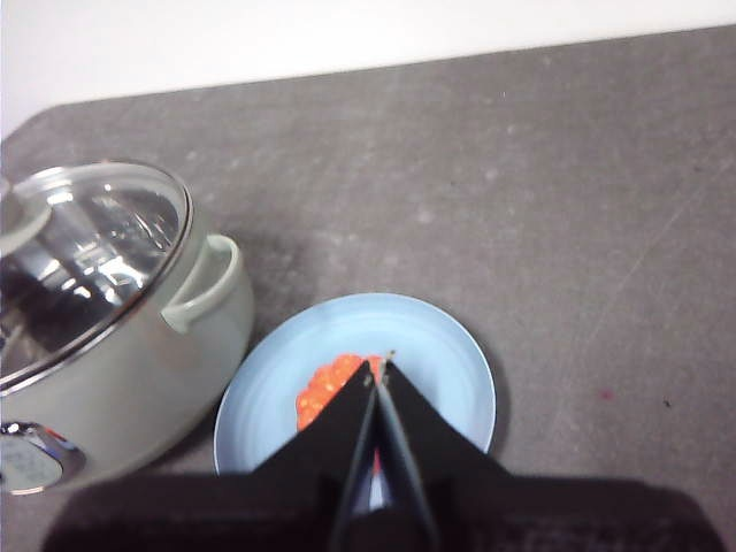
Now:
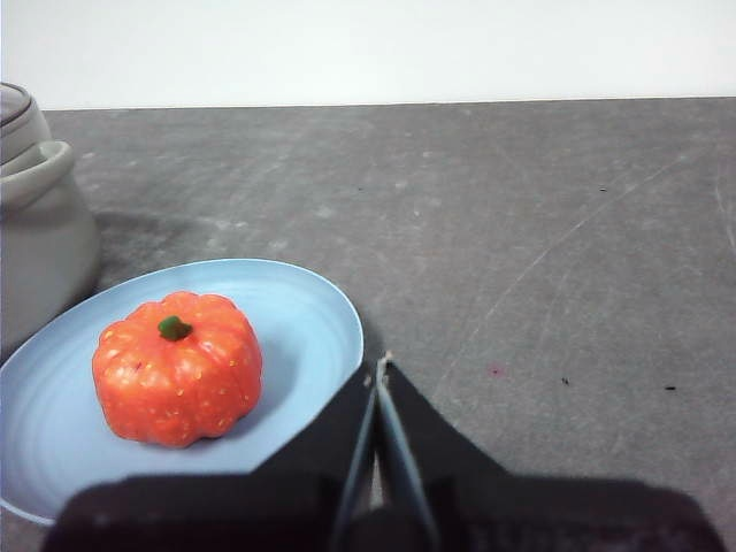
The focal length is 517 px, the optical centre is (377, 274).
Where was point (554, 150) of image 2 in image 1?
[644, 113]
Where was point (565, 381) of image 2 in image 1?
[666, 403]
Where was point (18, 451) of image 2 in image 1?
hidden
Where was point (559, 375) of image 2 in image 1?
[661, 397]
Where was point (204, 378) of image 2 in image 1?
hidden
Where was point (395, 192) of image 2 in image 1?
[487, 185]
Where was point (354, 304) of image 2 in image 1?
[471, 330]
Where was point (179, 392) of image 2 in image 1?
hidden
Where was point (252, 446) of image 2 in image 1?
hidden
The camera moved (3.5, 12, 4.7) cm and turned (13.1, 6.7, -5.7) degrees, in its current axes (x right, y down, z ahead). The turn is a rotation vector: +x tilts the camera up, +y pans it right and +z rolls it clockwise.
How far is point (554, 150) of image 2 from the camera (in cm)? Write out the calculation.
Same point in image 1: (644, 113)
Lens distortion: small
With the camera's turn undone = (644, 113) rotated by (-13.1, -6.7, 5.7) degrees = (571, 263)
Parallax in y = 263 - 150 = 113 px
Pixels from centre = 263 - 274 = -11 px
Depth = (focal length * move down - pixels from centre * move ahead) / parallax = (517 * 12 - (-11) * 4.7) / 113 = (6204 - (-51.7)) / 113 = 6255.7 / 113 = 55.4 cm
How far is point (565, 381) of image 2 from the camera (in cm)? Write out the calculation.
Same point in image 1: (666, 403)
Lens distortion: small
With the camera's turn undone = (666, 403) rotated by (-13.1, -6.7, 5.7) degrees = (593, 554)
Parallax in y = 554 - 381 = 173 px
Pixels from centre = 554 - 274 = 280 px
Depth = (focal length * move down - pixels from centre * move ahead) / parallax = (517 * 12 - 280 * 4.7) / 173 = (6204 - 1316) / 173 = 4888 / 173 = 28.3 cm
